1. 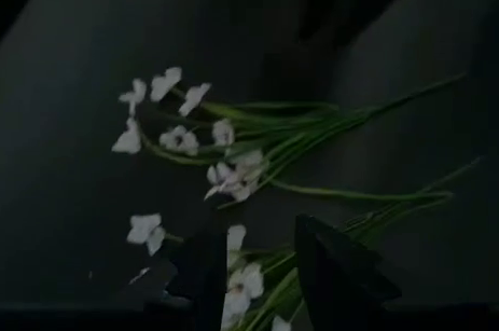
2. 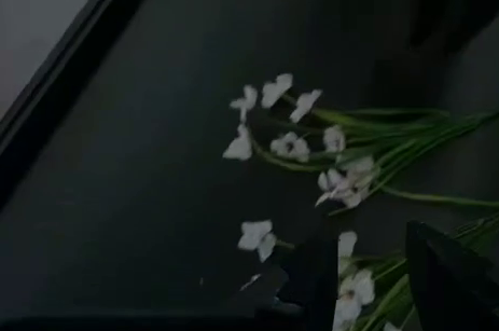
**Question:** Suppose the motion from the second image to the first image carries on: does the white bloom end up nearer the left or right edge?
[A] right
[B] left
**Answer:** B

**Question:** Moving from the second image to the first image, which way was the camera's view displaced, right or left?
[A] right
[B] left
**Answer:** A

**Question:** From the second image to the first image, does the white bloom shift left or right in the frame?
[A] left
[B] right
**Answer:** A

